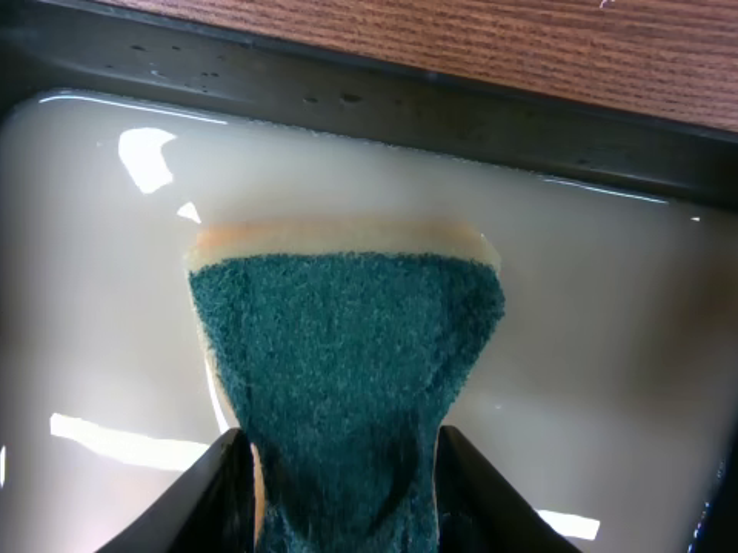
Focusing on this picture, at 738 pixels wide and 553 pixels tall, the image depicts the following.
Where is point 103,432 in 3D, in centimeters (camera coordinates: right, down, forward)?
(-6.0, 3.5, 10.9)

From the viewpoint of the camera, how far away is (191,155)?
0.316 feet

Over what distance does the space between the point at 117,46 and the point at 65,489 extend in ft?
0.327

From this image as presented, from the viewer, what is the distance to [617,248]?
0.108m

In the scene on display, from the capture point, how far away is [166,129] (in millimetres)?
95

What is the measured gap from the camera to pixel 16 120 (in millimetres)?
91

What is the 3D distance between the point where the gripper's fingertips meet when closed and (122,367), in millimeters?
51

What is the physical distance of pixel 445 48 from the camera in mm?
100

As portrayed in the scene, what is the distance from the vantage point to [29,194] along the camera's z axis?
95 mm

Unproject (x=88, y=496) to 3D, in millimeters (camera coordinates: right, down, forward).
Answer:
(-66, 52, 113)

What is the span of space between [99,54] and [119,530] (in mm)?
106

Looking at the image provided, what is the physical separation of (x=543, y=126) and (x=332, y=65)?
32 mm

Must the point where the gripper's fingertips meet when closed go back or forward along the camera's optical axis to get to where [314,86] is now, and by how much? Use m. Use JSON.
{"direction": "back", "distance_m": 0.025}

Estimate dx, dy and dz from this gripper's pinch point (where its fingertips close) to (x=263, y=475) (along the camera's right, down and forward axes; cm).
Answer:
(-1.4, 0.2, -0.5)

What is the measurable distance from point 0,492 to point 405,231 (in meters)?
0.110

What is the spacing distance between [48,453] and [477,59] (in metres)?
0.127

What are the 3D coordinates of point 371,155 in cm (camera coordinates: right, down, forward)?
(0.0, -2.4, 9.9)

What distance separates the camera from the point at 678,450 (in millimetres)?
122

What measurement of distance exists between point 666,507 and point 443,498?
7.4 cm

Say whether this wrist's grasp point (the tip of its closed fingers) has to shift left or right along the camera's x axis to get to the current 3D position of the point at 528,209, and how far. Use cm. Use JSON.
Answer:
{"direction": "right", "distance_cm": 3.8}

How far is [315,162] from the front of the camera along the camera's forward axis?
99 millimetres

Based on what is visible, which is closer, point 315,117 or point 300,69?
point 300,69

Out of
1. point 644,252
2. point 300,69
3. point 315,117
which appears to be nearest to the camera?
point 300,69

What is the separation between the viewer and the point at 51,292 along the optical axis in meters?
0.101

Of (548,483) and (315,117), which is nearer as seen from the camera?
(315,117)

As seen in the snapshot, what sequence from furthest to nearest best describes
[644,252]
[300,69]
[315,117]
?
[644,252]
[315,117]
[300,69]

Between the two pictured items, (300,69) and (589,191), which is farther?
(589,191)
